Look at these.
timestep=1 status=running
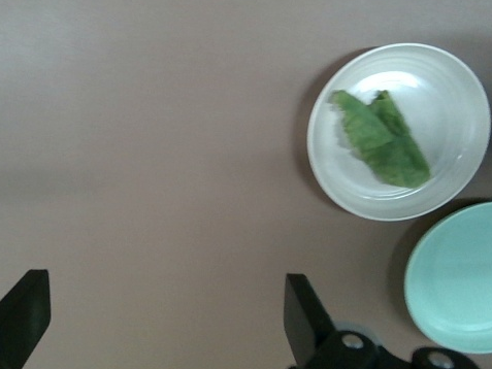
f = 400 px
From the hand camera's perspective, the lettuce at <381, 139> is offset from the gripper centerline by 4.0 centimetres up.
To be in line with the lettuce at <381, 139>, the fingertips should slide 21.4 centimetres to the right.
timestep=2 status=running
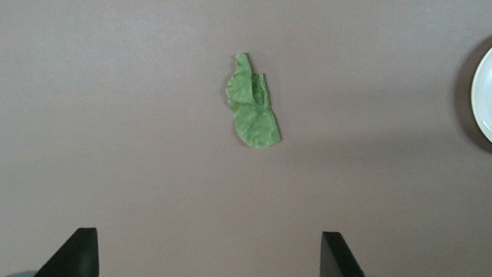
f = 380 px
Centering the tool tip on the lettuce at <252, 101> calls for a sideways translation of 3.8 centimetres to the right.
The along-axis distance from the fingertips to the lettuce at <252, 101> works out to 41.6 centimetres.
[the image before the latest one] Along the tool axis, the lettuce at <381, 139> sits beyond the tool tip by 27.3 centimetres.
